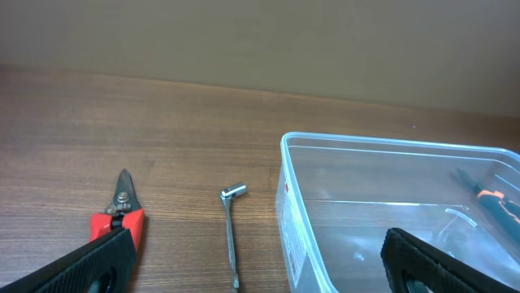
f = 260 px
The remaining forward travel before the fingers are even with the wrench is 20 cm.
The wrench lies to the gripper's left.
